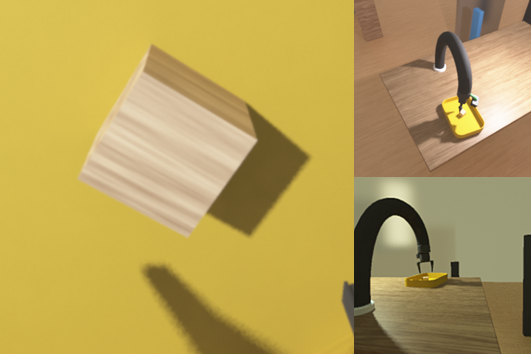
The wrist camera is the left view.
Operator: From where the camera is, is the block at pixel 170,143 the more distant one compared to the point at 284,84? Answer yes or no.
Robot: no
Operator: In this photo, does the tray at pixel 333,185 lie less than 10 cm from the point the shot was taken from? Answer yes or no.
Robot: no
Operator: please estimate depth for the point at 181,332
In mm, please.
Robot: Roughly 180 mm from the viewpoint.
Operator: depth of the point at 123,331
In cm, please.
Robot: The point at 123,331 sits about 18.0 cm away.
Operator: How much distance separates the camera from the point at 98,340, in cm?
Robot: Close to 18.2 cm.
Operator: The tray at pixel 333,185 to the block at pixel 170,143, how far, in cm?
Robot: ~6.0 cm
